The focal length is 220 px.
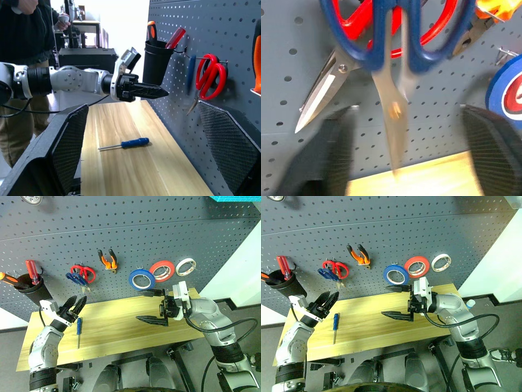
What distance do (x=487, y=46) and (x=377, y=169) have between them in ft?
0.755

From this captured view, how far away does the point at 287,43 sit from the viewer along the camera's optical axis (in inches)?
6.39

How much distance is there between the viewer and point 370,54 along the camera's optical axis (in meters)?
0.098

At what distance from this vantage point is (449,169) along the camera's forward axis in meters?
0.398

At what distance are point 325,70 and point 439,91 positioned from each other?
0.562 feet

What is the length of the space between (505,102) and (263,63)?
28.6 centimetres

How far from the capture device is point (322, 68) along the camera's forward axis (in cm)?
17.2

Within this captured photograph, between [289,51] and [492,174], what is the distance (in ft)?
0.525

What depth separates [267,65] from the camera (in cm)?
16.6

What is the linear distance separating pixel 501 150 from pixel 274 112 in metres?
0.186

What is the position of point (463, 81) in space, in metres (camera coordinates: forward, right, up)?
(0.296, 0.098, 0.023)

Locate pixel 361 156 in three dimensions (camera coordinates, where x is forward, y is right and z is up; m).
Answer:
(0.290, -0.039, -0.079)

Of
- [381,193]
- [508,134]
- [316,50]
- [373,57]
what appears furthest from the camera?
[381,193]

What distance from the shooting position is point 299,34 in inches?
6.39

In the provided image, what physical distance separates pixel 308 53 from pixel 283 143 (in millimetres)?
102

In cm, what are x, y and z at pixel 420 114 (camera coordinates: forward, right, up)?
(29.4, 3.8, -2.3)

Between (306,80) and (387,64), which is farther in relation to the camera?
(306,80)

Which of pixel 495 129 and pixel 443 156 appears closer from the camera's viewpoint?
pixel 495 129

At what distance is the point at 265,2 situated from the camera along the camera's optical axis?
0.141m

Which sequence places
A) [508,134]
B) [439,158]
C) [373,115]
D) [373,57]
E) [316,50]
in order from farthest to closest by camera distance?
[439,158] > [373,115] > [316,50] > [373,57] > [508,134]

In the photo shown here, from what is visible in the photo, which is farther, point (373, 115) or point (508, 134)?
point (373, 115)

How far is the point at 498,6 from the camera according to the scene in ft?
0.625

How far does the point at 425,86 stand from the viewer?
0.266 metres
